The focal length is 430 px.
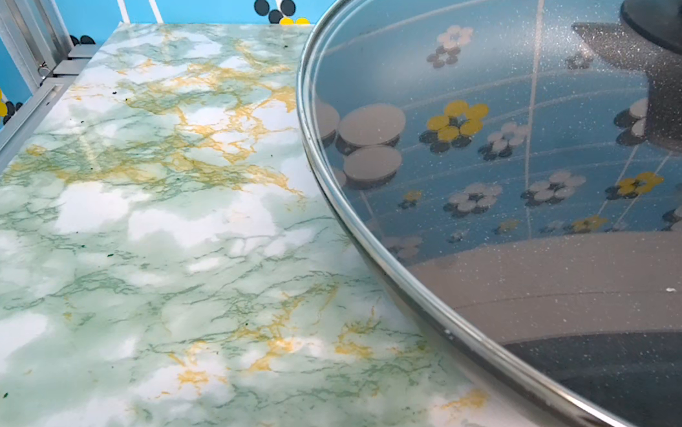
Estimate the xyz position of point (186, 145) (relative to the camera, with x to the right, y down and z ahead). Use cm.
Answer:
(-10.4, -4.2, 29.5)

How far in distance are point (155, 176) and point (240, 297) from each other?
109 millimetres

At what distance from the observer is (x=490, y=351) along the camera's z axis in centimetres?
9.9

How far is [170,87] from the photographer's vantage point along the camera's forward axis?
34.6 cm

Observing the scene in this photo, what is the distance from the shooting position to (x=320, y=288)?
8.51 inches

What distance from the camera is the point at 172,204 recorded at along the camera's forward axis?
0.842 feet

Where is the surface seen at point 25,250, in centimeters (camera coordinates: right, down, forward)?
(-17.3, 2.0, 23.4)

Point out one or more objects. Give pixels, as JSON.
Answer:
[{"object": "black-handled pan", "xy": [635, 218]}]

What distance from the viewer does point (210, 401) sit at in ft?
0.584

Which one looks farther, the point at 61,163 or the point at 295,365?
the point at 61,163

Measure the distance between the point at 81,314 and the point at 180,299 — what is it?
0.048 meters

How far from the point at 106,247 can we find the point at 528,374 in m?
0.221

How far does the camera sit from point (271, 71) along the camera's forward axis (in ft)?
1.190

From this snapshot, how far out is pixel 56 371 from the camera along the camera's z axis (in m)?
0.188

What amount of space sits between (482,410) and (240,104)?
0.832 ft

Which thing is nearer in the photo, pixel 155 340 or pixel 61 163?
pixel 155 340

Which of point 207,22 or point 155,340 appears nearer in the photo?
point 155,340

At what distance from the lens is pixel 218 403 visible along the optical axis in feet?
0.582
